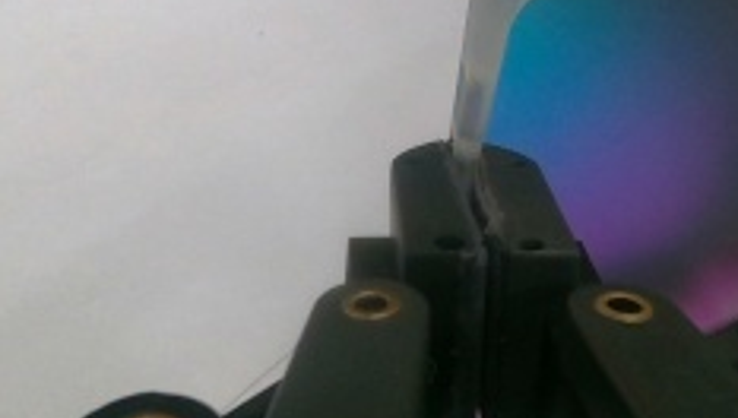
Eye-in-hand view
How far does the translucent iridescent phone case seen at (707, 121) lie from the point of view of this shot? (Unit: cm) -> about 12.2 centimetres
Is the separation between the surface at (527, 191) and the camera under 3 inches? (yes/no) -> no
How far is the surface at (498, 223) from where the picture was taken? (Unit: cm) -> about 9.1 centimetres
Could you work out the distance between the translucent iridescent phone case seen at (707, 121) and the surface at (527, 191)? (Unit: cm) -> about 4.6 centimetres
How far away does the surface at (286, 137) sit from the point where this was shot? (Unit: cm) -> about 33.4 centimetres
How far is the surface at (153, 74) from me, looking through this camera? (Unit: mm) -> about 335 millimetres
